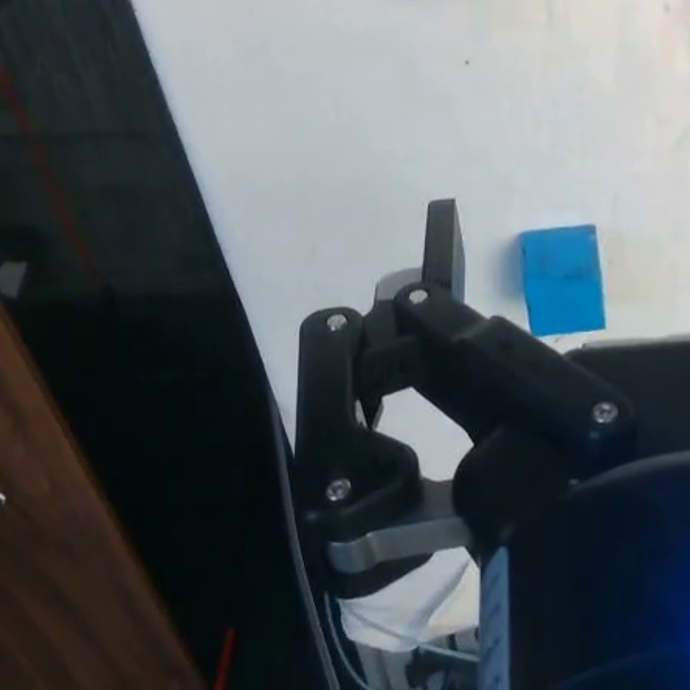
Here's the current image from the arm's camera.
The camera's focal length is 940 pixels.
(1) What is the real-world size of the blue wooden cube at <563, 278> at its longest?
Solution: 68 millimetres.
